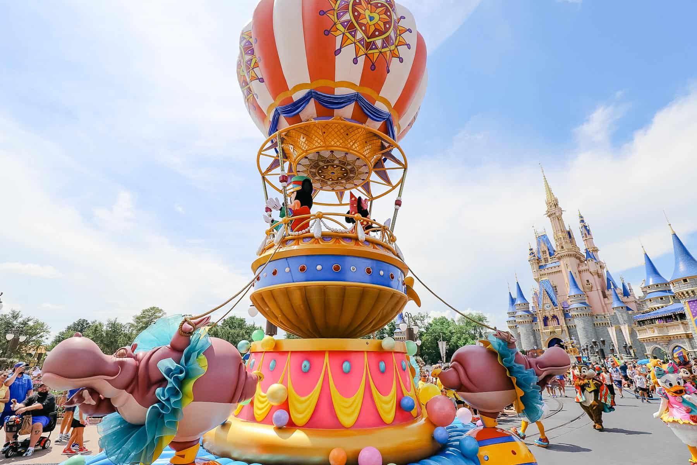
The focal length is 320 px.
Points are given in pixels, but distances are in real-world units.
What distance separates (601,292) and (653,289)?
1391 cm

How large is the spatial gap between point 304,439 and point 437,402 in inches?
65.2

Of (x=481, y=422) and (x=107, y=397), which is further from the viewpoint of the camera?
(x=481, y=422)

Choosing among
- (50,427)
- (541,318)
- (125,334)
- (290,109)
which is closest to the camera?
(290,109)

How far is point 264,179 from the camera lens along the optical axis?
600 cm

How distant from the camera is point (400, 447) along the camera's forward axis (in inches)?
141

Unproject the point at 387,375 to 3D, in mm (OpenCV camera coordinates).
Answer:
(505, 1856, 4211)

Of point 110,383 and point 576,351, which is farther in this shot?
point 576,351

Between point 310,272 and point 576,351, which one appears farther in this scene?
point 576,351

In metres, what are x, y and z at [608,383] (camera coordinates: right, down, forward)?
(9.74, 5.66, 12.18)

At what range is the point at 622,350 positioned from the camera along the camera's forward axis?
4306 centimetres

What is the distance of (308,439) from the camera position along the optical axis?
3.43m

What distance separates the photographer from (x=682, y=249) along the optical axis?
31719mm

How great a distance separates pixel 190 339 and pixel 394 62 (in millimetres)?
5217

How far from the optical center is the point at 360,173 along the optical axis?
6.55 metres

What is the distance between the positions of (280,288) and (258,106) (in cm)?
373

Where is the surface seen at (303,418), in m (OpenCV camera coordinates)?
(-0.51, 2.12, 3.71)

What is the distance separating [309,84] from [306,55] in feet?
1.44

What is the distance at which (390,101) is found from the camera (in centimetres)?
587

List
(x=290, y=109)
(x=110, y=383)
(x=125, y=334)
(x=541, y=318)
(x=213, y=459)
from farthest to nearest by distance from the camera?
(x=541, y=318)
(x=125, y=334)
(x=290, y=109)
(x=213, y=459)
(x=110, y=383)

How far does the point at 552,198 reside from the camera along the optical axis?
2498 inches

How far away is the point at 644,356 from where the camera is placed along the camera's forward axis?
1578 inches

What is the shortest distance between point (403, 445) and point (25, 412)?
388 inches
